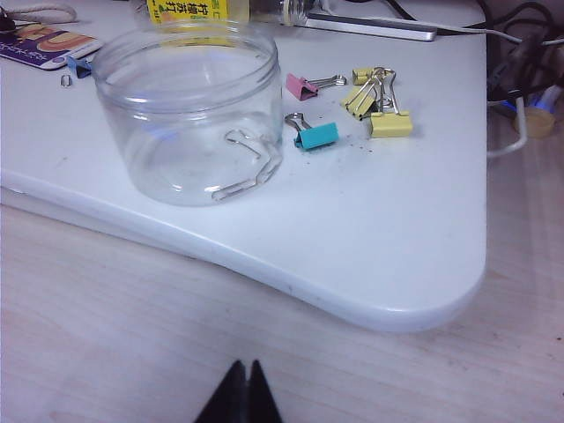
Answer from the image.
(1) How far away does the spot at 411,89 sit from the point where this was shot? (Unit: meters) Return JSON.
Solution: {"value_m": 0.319}
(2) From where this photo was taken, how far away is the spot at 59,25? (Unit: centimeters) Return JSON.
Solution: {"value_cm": 43.9}
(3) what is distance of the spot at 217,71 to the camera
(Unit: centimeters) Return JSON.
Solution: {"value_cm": 25.2}
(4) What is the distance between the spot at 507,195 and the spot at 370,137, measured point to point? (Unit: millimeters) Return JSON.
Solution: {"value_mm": 129}
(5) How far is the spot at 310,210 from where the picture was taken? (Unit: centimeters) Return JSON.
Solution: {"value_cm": 21.9}
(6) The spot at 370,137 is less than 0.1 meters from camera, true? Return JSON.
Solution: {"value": false}
